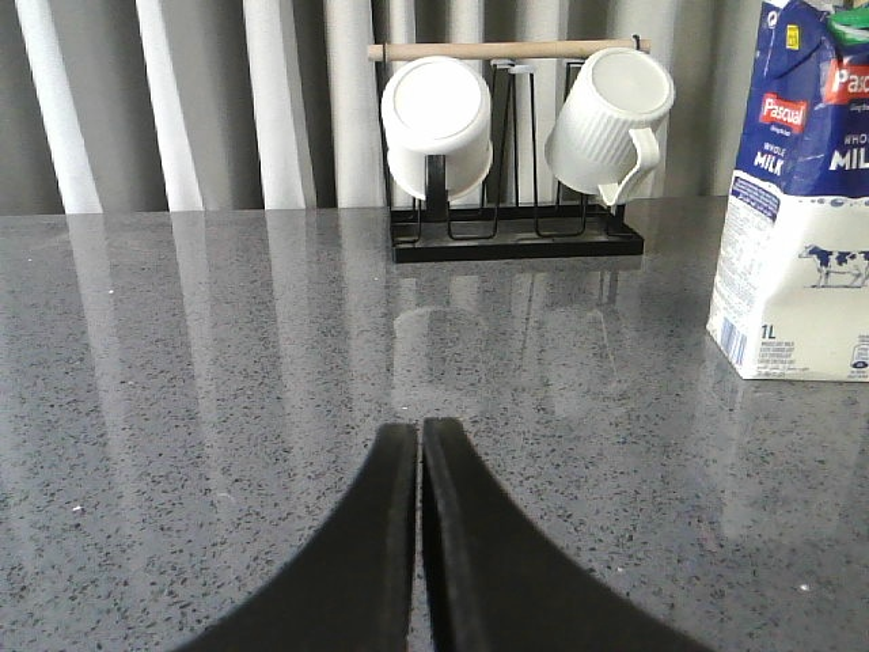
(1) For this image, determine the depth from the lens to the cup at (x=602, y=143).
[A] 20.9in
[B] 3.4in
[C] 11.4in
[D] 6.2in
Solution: A
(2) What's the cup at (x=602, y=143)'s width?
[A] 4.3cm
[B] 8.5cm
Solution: B
